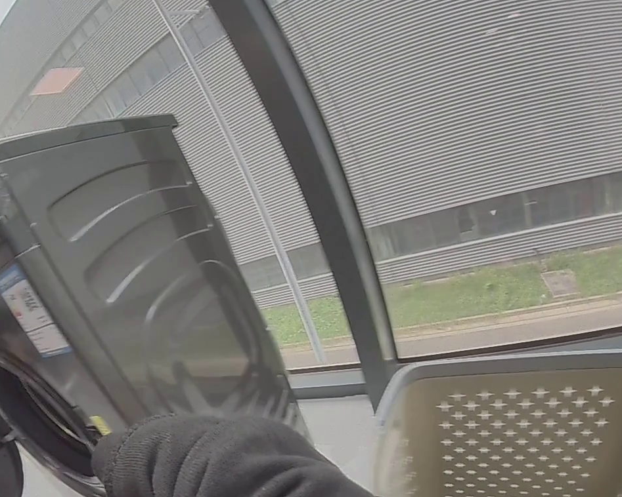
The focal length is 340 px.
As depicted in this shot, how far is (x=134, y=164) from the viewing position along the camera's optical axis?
45.4 centimetres

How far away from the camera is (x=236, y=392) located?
515 mm

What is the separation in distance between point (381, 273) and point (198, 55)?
0.70m

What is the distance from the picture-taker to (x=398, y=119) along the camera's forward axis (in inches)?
29.68

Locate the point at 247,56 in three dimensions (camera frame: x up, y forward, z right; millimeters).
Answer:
(380, 643, -101)

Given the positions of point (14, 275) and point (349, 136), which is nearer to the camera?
point (14, 275)

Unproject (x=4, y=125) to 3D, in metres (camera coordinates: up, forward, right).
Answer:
(0.550, 0.949, -1.085)

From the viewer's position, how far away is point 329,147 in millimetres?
770

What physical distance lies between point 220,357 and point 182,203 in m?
0.26

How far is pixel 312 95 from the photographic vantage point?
2.529 ft

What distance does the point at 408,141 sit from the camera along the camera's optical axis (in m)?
0.77

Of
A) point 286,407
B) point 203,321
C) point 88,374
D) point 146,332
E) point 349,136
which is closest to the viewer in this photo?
point 88,374

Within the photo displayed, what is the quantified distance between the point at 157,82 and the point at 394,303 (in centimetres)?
83.7

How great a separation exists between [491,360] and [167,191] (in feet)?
1.74

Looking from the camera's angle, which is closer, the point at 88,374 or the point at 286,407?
the point at 88,374

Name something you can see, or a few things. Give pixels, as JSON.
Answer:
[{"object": "cream basket", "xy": [541, 444]}]

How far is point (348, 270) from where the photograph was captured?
75.8cm

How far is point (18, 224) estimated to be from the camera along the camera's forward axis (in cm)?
25.8
